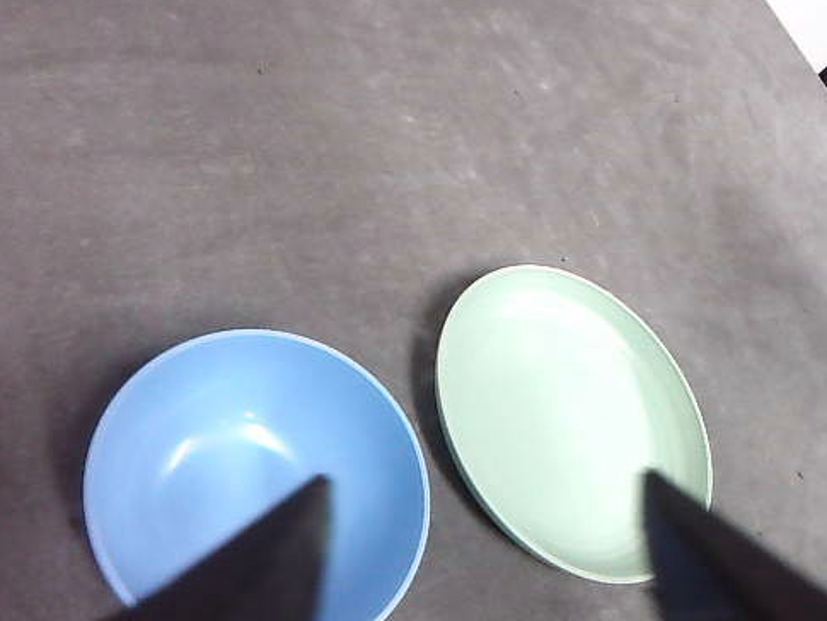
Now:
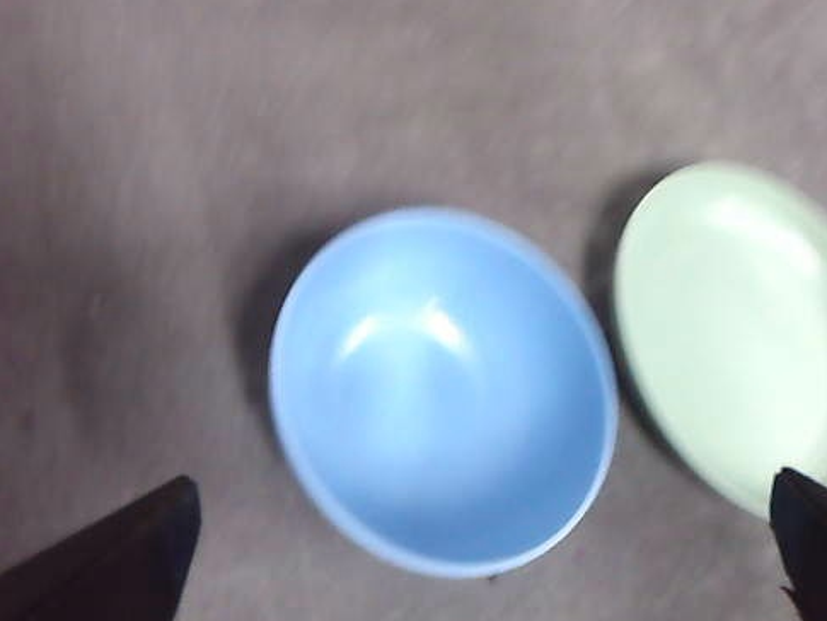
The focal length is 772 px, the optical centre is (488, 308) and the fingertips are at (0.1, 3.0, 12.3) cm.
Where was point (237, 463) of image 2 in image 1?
[64, 590]
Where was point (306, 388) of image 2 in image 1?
[126, 511]
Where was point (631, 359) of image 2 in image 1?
[456, 448]
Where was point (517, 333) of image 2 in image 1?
[340, 434]
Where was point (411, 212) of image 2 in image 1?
[231, 331]
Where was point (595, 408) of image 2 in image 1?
[414, 496]
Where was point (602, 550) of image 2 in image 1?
out of view
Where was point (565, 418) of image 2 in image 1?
[387, 508]
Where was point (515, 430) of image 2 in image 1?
[339, 526]
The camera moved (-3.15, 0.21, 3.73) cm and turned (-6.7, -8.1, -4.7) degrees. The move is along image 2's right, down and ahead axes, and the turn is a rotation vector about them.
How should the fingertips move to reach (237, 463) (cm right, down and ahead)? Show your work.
Same point in image 1: (64, 590)
Lens distortion: small
Corrected for the turn = (64, 590) rotated by (6.7, 8.1, 4.7) degrees = (191, 449)
Disparity in x = 191 − 237 = -46 px
Pixels from centre = 191 − 488 = -297 px
Depth = (focal length × move right − pixels from centre × move ahead) ÷ disparity = (772 × (-3.15) − (-297) × 3.73) ÷ (-46) = (-2431.8 − (-1107.81)) ÷ (-46) = -1323.99 ÷ (-46) = 28.8 cm
Right of the camera = (x − centre x) × depth ÷ focal length = (237 − 488) × 28.8 ÷ 772 = -9.4 cm
Down from the camera = (y − centre y) × depth ÷ focal length = (463 − 308) × 28.8 ÷ 772 = 5.8 cm
From the fingertips = (right, down, depth) − fingertips = (-9.4, 5.8, 28.8) − (0.1, 3.0, 12.3) = (-9.5, 2.8, 16.5) cm
Between the fingers? no
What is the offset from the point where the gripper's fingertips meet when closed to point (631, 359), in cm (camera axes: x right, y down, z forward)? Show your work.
Same point in image 1: (456, 448)
Lens distortion: small
Corrected for the turn = (456, 448) rotated by (6.7, 8.1, 4.7) degrees = (558, 358)
Disparity in x = 558 − 631 = -73 px
Pixels from centre = 558 − 488 = 70 px
Depth = (focal length × move right − pixels from centre × move ahead) ÷ disparity = (772 × (-3.15) − 70 × 3.73) ÷ (-73) = (-2431.8 − 261.1) ÷ (-73) = -2692.9 ÷ (-73) = 36.9 cm
Right of the camera = (x − centre x) × depth ÷ focal length = (631 − 488) × 36.9 ÷ 772 = 6.8 cm
Down from the camera = (y − centre y) × depth ÷ focal length = (359 − 308) × 36.9 ÷ 772 = 2.4 cm
From the fingertips = (right, down, depth) − fingertips = (6.8, 2.4, 36.9) − (0.1, 3.0, 12.3) = (6.7, -0.6, 24.6) cm
Between the fingers? no
